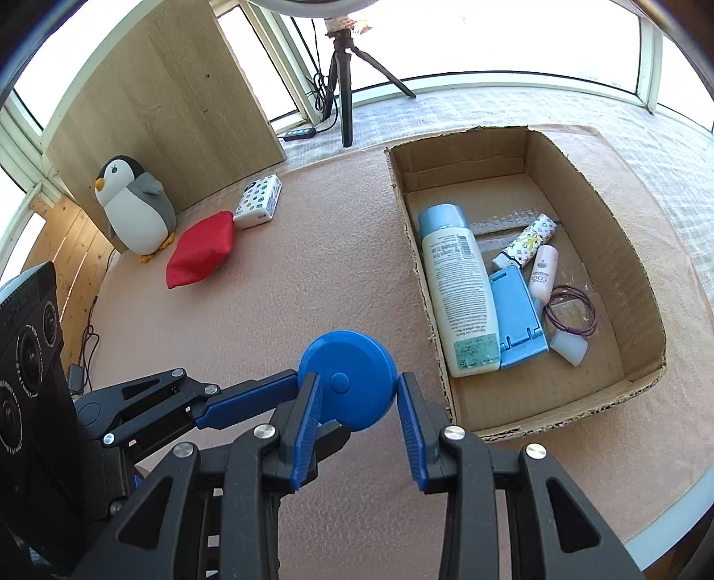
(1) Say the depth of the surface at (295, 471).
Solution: 0.062 m
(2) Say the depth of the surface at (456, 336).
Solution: 0.179 m
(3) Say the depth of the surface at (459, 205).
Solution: 0.252 m
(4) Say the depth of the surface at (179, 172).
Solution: 0.386 m
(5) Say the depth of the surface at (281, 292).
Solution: 0.279 m
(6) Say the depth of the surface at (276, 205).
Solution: 0.347 m
